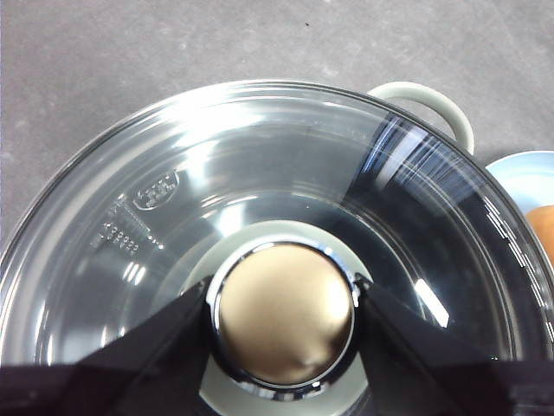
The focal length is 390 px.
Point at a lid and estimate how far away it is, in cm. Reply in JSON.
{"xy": [223, 166], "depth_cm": 21.2}
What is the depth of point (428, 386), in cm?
7.5
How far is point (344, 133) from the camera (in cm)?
21.3
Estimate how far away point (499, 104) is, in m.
0.375
